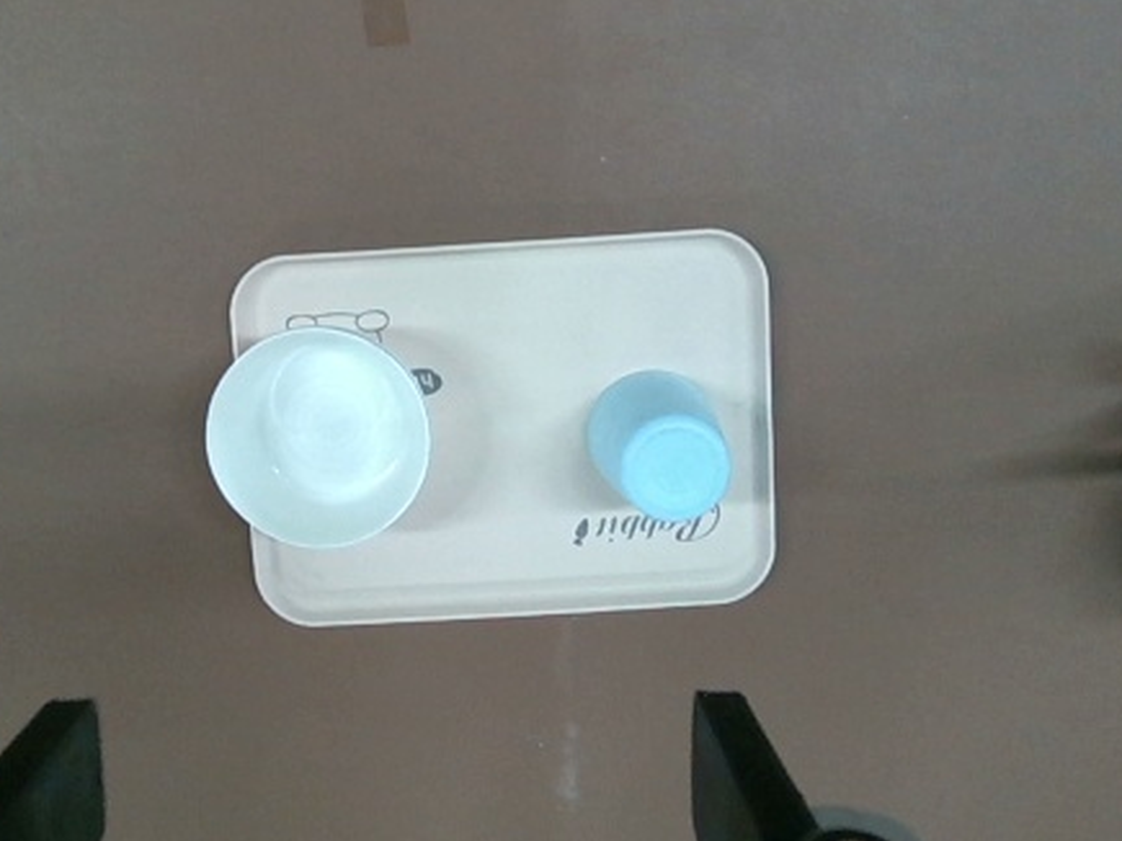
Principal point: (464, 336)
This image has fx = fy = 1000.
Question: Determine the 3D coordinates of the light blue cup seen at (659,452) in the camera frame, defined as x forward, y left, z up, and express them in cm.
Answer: (49.9, -9.7, -5.8)

